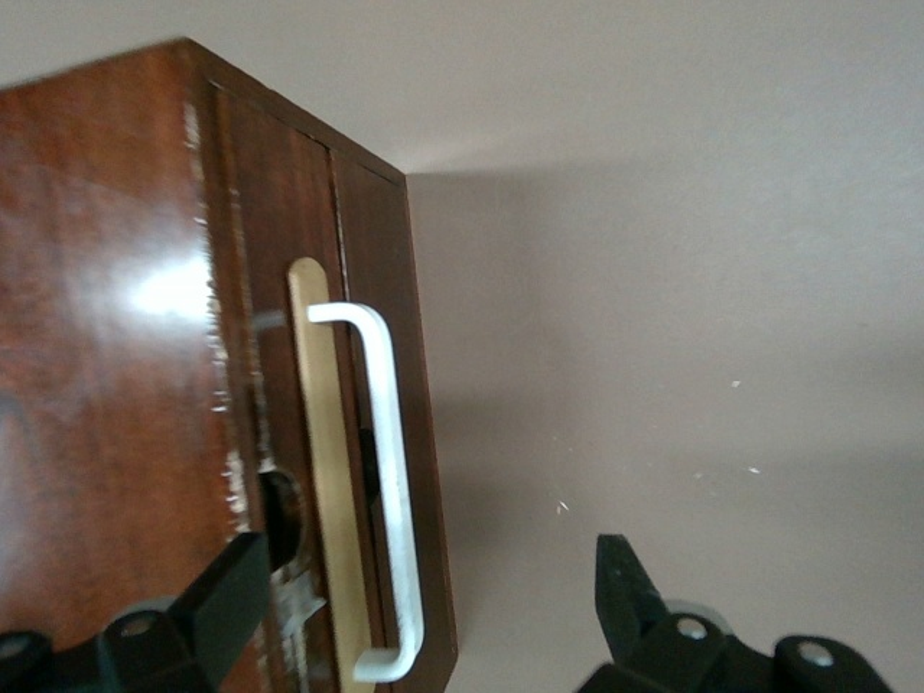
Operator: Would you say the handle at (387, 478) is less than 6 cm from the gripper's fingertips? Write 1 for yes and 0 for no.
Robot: 0
